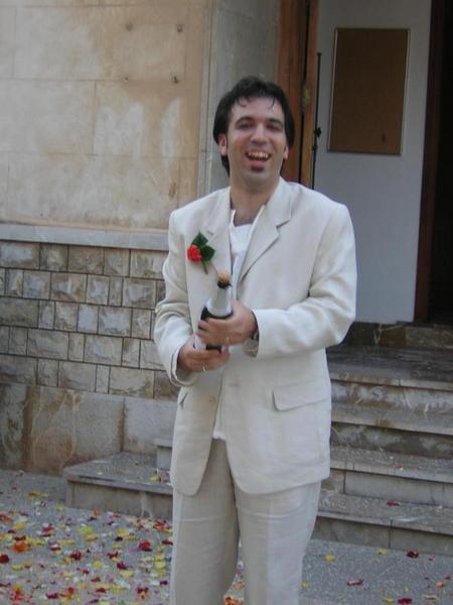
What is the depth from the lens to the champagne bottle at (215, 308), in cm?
334.0
